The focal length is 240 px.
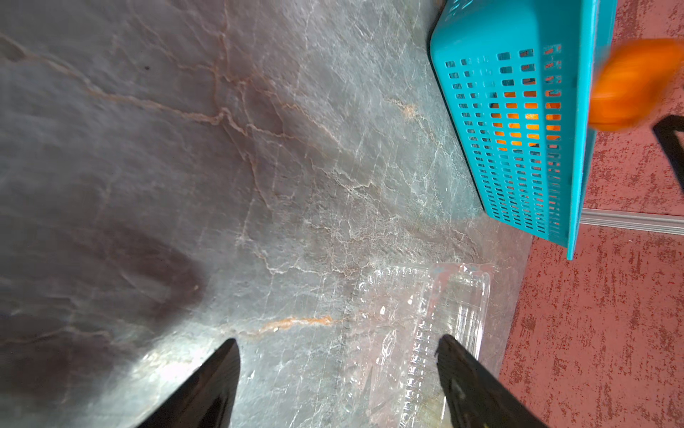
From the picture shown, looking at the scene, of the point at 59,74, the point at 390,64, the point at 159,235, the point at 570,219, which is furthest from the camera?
the point at 570,219

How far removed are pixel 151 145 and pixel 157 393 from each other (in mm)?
96

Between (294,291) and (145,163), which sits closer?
(145,163)

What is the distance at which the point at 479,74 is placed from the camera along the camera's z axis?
0.620 ft

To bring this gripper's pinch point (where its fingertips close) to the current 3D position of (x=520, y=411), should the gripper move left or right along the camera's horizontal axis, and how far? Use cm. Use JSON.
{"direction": "right", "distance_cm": 4.5}

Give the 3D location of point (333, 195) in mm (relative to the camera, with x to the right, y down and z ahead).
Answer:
(-4, -10, 156)

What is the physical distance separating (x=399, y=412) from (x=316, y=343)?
0.573 ft

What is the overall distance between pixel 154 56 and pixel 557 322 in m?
0.934

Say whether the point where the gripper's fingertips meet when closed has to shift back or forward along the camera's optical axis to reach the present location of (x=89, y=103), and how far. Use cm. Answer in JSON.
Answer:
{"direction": "back", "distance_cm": 1.8}

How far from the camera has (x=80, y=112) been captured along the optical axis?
77 millimetres

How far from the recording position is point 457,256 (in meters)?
0.322

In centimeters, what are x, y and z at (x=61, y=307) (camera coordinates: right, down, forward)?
(-9.2, 3.0, 7.9)

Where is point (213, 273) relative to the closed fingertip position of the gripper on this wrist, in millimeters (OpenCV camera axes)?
(-59, -24, 16)

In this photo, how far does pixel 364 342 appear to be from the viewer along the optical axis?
19.9 centimetres

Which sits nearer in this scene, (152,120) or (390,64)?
(152,120)

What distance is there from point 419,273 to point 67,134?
0.258 m

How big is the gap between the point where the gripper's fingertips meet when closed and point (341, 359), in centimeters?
10.1

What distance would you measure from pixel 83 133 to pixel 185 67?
40 millimetres

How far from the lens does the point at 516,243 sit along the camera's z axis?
57.4 cm

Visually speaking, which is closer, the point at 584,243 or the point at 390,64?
the point at 390,64

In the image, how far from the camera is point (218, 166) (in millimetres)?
107

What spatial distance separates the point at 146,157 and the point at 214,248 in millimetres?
43

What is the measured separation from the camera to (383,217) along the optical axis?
0.196m

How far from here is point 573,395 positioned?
57.4 cm

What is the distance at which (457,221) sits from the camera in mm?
307

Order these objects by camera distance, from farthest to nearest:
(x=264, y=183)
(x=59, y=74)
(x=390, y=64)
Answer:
(x=390, y=64) → (x=264, y=183) → (x=59, y=74)

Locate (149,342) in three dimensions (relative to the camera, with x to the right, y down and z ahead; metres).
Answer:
(-0.077, 0.049, 0.097)
